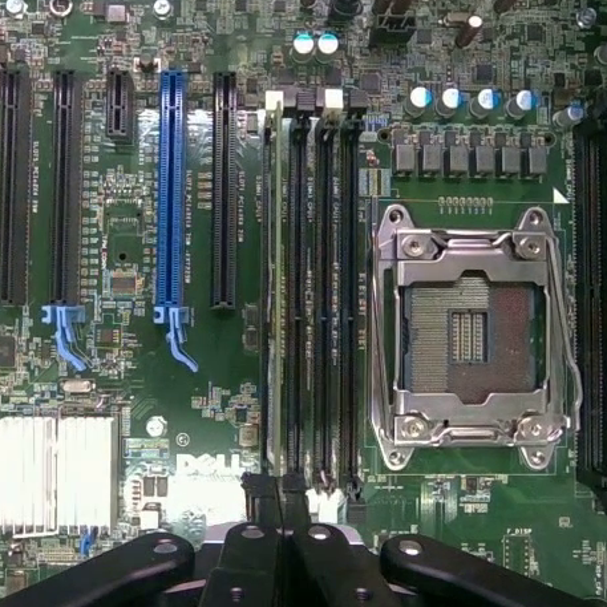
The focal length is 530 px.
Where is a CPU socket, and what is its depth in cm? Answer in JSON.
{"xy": [473, 323], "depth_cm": 20.4}
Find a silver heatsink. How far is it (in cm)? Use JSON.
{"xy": [53, 470], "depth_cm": 19.3}
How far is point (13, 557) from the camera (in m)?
0.201
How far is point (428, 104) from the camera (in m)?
0.203
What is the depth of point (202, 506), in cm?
20.2
